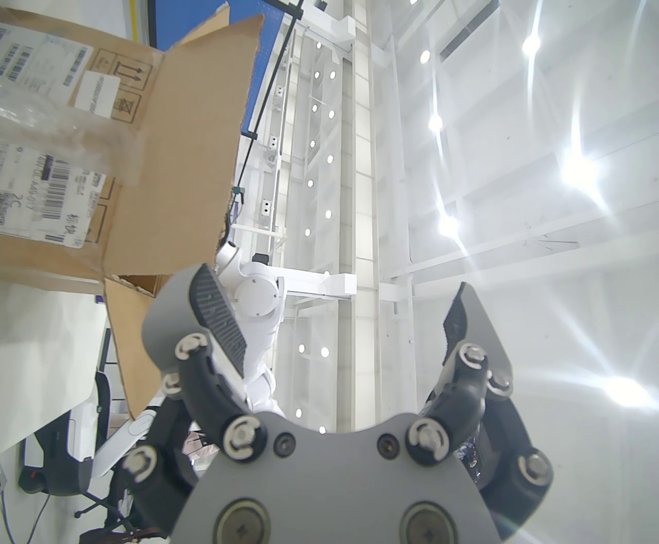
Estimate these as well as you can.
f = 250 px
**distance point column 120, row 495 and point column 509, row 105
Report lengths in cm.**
593.0 cm

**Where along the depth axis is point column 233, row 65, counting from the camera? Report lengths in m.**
0.188 m

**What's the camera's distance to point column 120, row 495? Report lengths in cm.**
174.2 cm

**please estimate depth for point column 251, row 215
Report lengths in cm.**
597.5 cm

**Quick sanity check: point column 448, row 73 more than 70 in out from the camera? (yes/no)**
yes

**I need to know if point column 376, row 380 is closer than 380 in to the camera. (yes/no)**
yes

